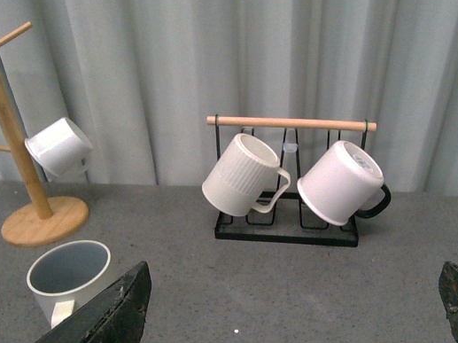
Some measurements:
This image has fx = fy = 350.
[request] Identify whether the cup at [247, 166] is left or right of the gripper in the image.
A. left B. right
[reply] A
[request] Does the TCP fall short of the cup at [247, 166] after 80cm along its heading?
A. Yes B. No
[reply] B
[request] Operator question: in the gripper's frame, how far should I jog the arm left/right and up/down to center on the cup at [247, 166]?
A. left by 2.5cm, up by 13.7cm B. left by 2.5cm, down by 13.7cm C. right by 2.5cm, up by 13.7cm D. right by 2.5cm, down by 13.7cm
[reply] B
